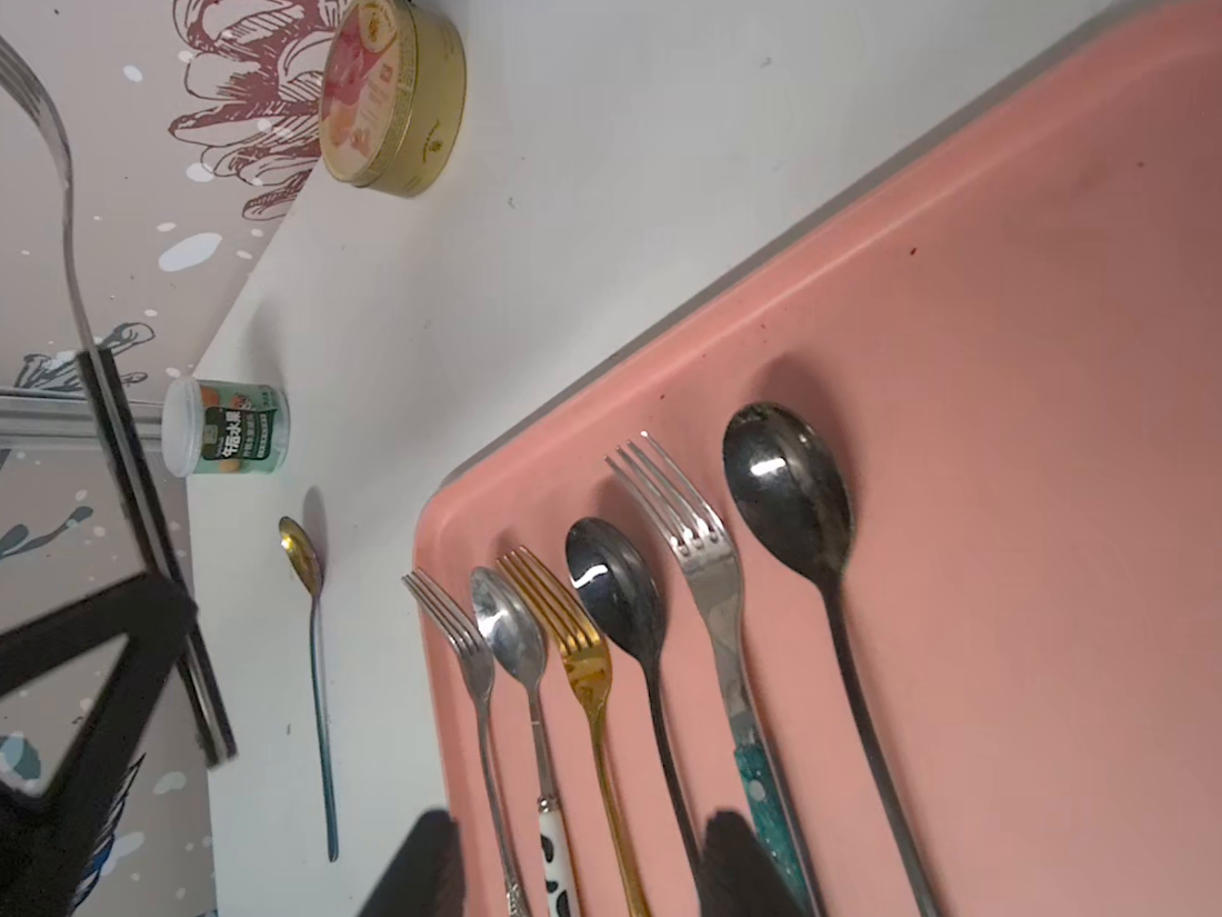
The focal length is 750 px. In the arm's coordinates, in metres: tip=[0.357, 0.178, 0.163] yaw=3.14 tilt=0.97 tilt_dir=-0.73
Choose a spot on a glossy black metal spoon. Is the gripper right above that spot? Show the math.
Glossy black metal spoon: pixel (777, 461)
Where the gripper would land: (1007, 686)
Error right in the image ≈ -0.054 m
Error up in the image ≈ 0.057 m
Image right, in the arm's axes = (cos(yaw), sin(yaw)) = (cos(3.14), sin(3.14)) = (-1.000, 0.002)
Image up, in the arm's axes = (-sin(yaw), cos(yaw)) = (-0.002, -1.000)
Move = error right * image right + error up * image up = -0.054 * (-1.000, 0.002) + 0.057 * (-0.002, -1.000) = (0.054, -0.057) m
New position = tip + move = (0.357, 0.178) + (0.054, -0.057) = (0.411, 0.121) m
Length of the move = sqrt(0.054^2 + (-0.057)^2) = 0.079 m
Lined up (within 0.02 m)? 0.079 >= 0.02, so no
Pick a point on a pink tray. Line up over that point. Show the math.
Pink tray: pixel (1191, 372)
Where the gripper would land: (1007, 686)
Error right in the image ≈ 0.043 m
Error up in the image ≈ 0.072 m
Image right, in the arm's axes = (cos(yaw), sin(yaw)) = (cos(3.14), sin(3.14)) = (-1.000, 0.002)
Image up, in the arm's axes = (-sin(yaw), cos(yaw)) = (-0.002, -1.000)
Move = error right * image right + error up * image up = 0.043 * (-1.000, 0.002) + 0.072 * (-0.002, -1.000) = (-0.043, -0.072) m
New position = tip + move = (0.357, 0.178) + (-0.043, -0.072) = (0.314, 0.106) m
Length of the move = sqrt((-0.043)^2 + (-0.072)^2) = 0.084 m
Already lined up (within 0.02 m)? 0.084 >= 0.02, so no
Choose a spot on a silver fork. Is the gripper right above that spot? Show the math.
Silver fork: pixel (658, 484)
Where the gripper would land: (1007, 686)
Error right in the image ≈ -0.119 m
Error up in the image ≈ 0.054 m
Image right, in the arm's axes = (cos(yaw), sin(yaw)) = (cos(3.14), sin(3.14)) = (-1.000, 0.002)
Image up, in the arm's axes = (-sin(yaw), cos(yaw)) = (-0.002, -1.000)
Move = error right * image right + error up * image up = -0.119 * (-1.000, 0.002) + 0.054 * (-0.002, -1.000) = (0.119, -0.054) m
New position = tip + move = (0.357, 0.178) + (0.119, -0.054) = (0.476, 0.124) m
Length of the move = sqrt(0.119^2 + (-0.054)^2) = 0.131 m
Lined up (within 0.02 m)? 0.131 >= 0.02, so no
